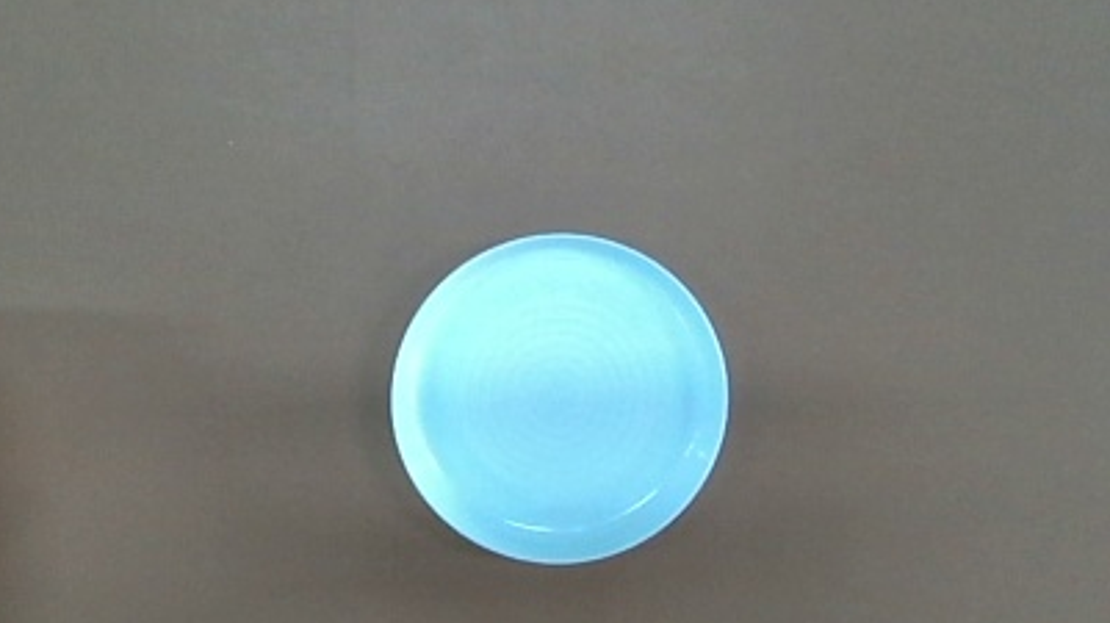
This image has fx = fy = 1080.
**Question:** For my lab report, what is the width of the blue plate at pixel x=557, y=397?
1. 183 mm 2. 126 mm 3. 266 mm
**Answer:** 1. 183 mm

